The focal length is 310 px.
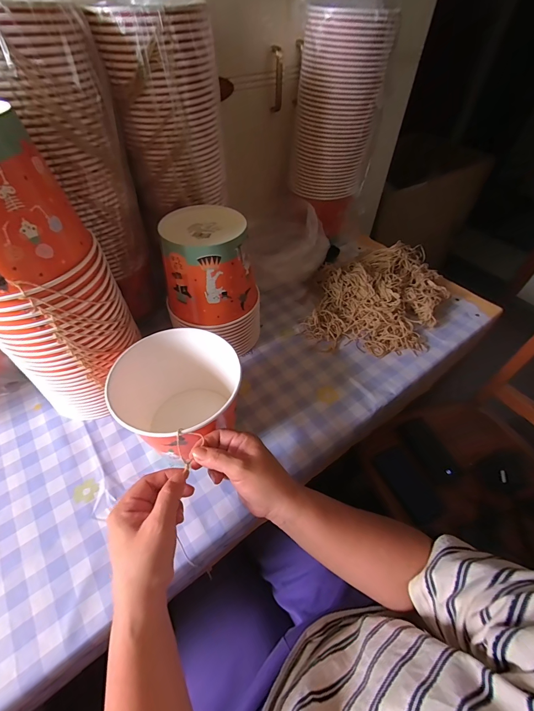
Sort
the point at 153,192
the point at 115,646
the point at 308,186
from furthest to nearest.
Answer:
the point at 308,186 → the point at 153,192 → the point at 115,646

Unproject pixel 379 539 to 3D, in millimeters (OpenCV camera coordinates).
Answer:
(123, 201, 336)

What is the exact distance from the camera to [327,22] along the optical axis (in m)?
0.522

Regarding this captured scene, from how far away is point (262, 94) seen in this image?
0.656m

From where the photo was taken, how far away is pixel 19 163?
28.2cm

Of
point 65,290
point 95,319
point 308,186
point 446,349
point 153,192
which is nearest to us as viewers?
point 65,290

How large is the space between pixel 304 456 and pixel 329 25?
2.354ft

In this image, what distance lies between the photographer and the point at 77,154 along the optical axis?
0.388m

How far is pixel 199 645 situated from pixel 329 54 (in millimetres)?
960

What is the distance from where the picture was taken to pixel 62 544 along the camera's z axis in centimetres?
38.4

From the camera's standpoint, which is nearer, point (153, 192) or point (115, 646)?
point (115, 646)

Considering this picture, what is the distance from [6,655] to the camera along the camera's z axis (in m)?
0.317

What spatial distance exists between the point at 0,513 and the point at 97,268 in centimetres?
34.8

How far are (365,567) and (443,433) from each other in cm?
75.8

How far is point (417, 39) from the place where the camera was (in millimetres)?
812

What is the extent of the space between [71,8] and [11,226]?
26.2 cm

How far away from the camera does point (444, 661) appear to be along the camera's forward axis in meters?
0.234

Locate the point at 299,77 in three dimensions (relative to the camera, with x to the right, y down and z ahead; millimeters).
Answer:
(68, -573, 633)

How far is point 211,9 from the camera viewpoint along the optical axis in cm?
64.0

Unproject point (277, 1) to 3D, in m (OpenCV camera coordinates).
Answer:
(0.019, -0.674, 0.586)

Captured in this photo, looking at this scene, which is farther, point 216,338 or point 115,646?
point 216,338

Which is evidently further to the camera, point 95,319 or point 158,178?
point 158,178

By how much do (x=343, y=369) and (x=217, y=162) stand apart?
1.384 ft
